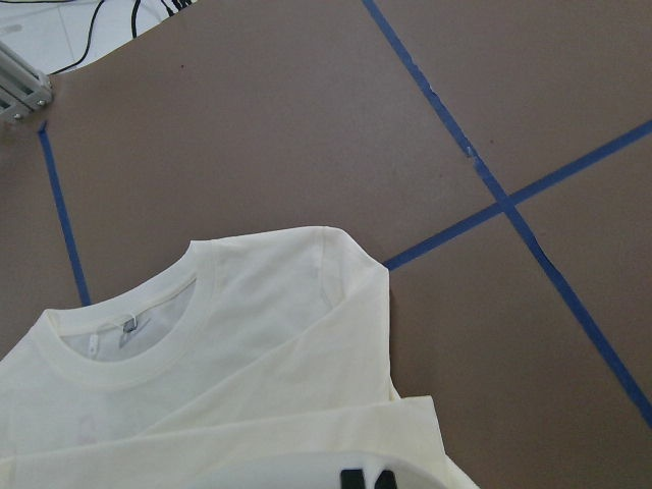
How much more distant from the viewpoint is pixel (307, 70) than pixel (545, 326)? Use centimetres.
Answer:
about 13.0 cm
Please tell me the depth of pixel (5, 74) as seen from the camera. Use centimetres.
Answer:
about 51.2 cm
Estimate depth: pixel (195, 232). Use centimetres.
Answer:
about 46.8 cm
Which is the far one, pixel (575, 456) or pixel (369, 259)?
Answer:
pixel (369, 259)
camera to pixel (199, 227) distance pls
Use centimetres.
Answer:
about 46.9 cm
